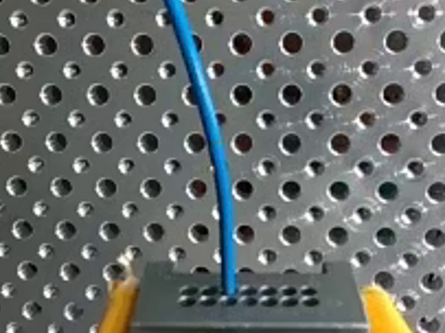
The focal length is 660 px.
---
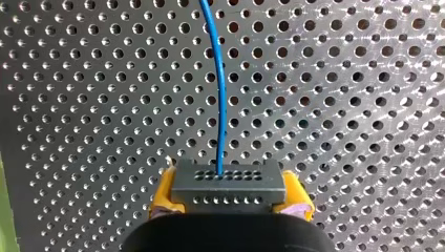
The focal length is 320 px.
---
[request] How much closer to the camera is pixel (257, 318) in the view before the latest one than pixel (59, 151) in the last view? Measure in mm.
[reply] 195
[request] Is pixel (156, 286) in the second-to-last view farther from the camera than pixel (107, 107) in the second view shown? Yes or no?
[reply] No.
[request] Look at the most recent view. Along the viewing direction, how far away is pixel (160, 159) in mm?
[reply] 302
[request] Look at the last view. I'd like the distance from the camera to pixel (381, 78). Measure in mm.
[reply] 261
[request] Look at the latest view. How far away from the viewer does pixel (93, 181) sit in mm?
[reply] 320
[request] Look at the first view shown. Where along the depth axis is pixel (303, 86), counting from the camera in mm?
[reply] 267
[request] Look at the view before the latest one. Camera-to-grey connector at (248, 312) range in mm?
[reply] 121
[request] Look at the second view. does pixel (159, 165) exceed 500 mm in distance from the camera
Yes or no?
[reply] No.
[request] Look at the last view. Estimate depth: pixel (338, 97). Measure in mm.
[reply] 263
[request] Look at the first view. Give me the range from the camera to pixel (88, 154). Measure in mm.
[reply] 286
